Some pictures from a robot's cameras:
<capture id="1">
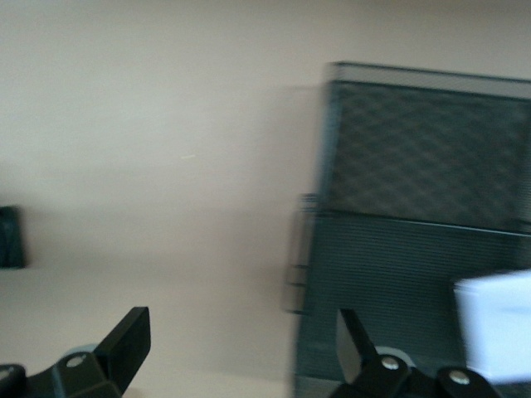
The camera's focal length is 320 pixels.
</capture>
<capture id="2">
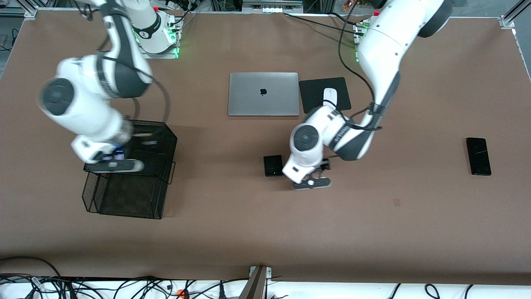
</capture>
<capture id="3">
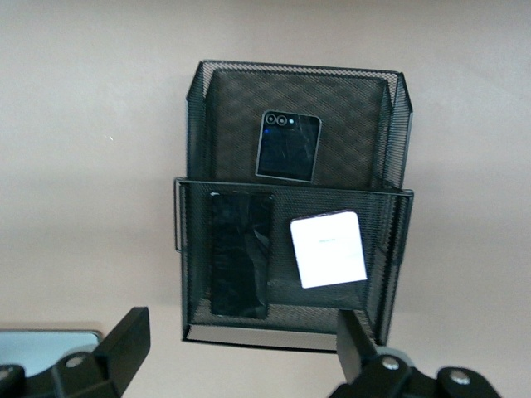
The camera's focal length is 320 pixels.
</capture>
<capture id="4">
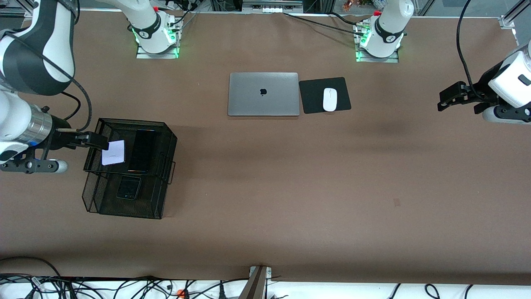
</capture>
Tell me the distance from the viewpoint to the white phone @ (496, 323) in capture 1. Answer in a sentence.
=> Its depth is about 24.8 cm.
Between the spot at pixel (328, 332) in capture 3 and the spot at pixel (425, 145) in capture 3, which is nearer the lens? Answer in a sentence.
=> The spot at pixel (328, 332) in capture 3 is in front.
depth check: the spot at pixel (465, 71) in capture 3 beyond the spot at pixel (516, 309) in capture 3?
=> no
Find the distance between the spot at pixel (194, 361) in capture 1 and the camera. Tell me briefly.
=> About 42.2 cm from the camera.
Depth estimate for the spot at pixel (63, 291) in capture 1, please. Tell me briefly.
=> Maybe 42.7 cm.
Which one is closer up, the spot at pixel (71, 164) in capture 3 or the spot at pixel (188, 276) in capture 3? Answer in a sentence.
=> The closer one is the spot at pixel (188, 276) in capture 3.
